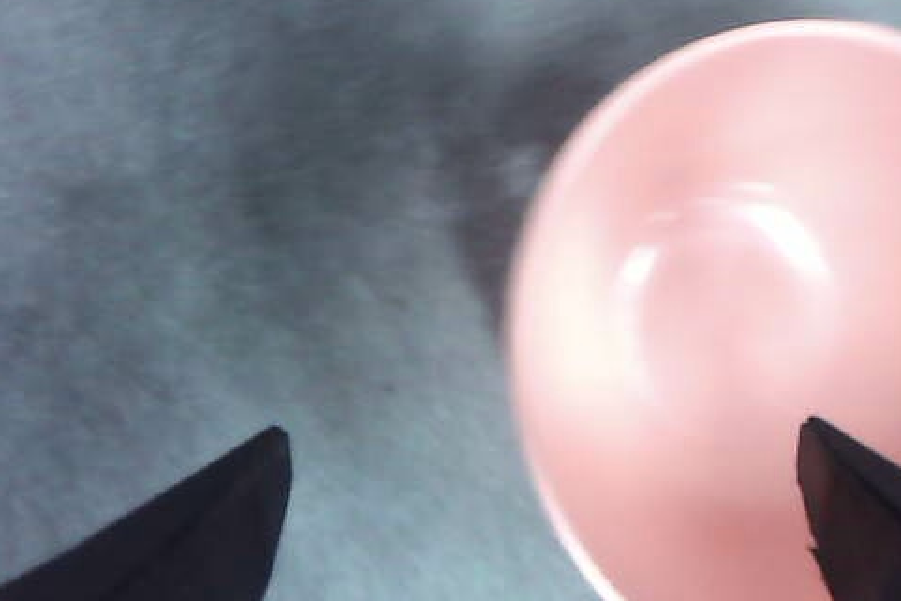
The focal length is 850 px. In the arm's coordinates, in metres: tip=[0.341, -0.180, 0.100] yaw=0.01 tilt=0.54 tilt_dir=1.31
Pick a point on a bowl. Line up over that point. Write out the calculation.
Bowl: pixel (806, 218)
Spot straight below the gripper: (532, 436)
Gap right in the image ~ 0.072 m
Gap up in the image ~ 0.048 m
Image right, in the arm's axes = (cos(yaw), sin(yaw)) = (cos(0.01), sin(0.01)) = (1.000, 0.010)
Image up, in the arm's axes = (-sin(yaw), cos(yaw)) = (-0.010, 1.000)
Move = gap right * image right + gap up * image up = 0.072 * (1.000, 0.010) + 0.048 * (-0.010, 1.000) = (0.072, 0.049) m
Target = tip + move = (0.341, -0.180) + (0.072, 0.049) = (0.413, -0.131) m
Length of the move = sqrt(0.072**2 + 0.049**2) = 0.087 m
Lined up before moving (within 0.02 m)? 0.087 >= 0.02, so no
